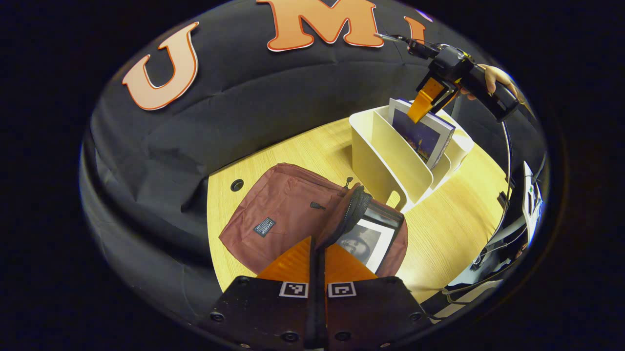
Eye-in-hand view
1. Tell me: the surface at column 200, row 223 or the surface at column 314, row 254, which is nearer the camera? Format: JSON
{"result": "surface at column 314, row 254"}
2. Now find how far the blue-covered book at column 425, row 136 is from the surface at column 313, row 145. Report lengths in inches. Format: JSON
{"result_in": 13.6}
